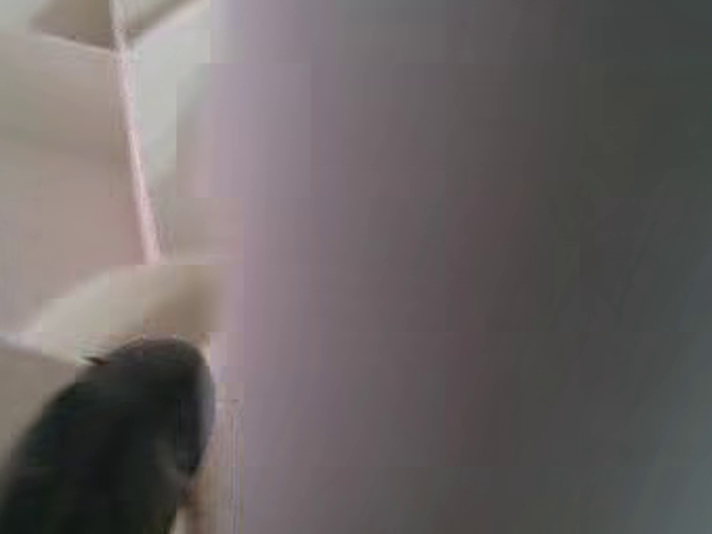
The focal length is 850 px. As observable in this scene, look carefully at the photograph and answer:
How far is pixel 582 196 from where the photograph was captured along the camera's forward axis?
4.7 cm

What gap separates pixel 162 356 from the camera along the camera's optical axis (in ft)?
0.28

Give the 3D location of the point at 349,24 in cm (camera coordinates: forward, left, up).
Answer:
(4.9, 0.0, 1.4)

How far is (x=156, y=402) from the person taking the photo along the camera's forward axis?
0.08m

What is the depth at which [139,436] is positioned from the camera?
0.07 meters

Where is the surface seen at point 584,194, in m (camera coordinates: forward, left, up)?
(0.047, -0.012, 0.004)

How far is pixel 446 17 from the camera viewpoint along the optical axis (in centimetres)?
4.6

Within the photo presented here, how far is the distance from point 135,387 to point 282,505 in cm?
2.6

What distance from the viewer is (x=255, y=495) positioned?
0.06 m

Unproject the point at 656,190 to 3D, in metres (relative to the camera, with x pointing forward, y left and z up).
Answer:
(0.047, -0.016, 0.004)

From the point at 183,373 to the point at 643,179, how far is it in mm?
52

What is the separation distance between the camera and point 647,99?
0.148 ft

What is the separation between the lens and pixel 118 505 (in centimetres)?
6.6

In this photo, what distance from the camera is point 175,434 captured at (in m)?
0.08
